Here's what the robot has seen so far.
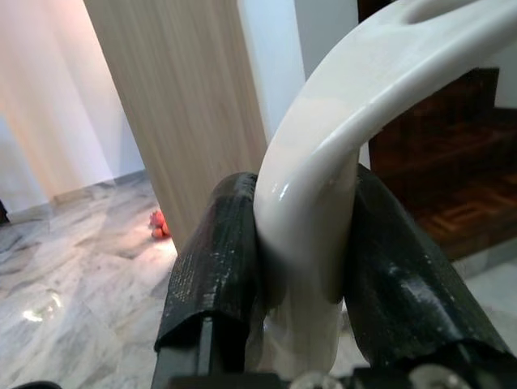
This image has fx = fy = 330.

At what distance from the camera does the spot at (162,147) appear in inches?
42.5

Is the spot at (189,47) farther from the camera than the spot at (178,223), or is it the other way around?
spot at (178,223)

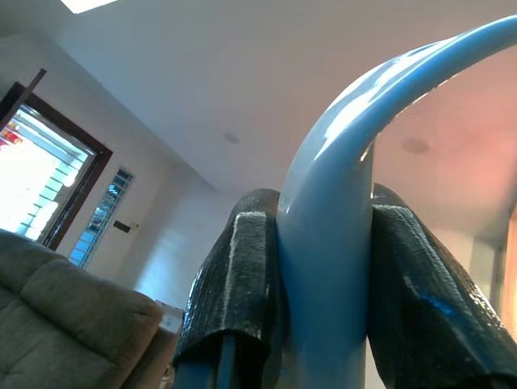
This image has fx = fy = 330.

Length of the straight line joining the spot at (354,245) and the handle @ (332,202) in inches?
0.4

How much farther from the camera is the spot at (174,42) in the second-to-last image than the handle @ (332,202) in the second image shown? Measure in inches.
36.3

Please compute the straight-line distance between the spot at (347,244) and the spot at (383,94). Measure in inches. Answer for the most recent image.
1.2

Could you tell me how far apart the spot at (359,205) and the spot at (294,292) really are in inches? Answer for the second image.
0.9

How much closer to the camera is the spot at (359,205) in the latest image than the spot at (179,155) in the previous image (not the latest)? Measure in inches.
40.9

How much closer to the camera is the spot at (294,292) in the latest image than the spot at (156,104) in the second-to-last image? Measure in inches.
37.8

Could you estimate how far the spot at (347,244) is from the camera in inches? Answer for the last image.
2.6

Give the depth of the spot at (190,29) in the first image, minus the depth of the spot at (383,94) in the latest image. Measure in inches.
36.4

